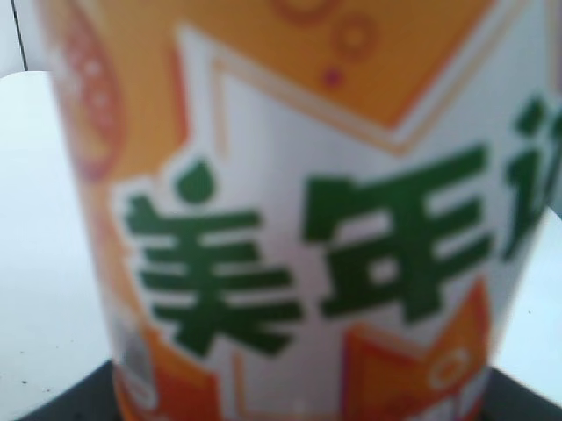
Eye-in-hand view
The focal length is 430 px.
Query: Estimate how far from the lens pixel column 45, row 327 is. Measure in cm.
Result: 21.4 cm or so.
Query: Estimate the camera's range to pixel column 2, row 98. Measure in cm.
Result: Roughly 50.1 cm.
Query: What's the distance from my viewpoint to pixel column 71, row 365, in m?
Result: Roughly 0.196 m.
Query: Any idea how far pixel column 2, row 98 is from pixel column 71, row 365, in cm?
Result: Best guess: 42.4 cm.
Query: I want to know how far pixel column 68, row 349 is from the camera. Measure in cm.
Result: Roughly 20.4 cm.
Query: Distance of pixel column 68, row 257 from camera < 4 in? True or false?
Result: false
